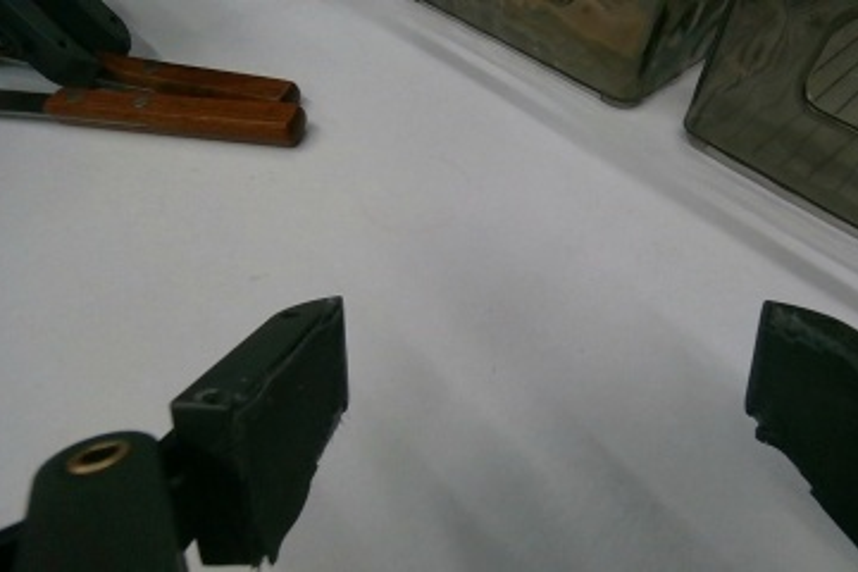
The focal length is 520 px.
<question>The knife handle located at 229,120 — depth? In cm, please. Roughly is fine.</question>
<answer>About 19cm</answer>
<question>how long is the thing, the knife handle located at 229,120
In cm, please. Roughly is fine.</question>
<answer>About 10cm</answer>
